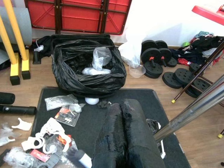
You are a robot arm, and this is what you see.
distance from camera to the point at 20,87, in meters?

0.938 m.

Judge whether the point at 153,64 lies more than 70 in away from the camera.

No.

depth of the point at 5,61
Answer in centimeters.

97.5 cm.

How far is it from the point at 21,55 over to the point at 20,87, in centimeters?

24.4 cm.

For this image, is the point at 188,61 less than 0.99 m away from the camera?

No.

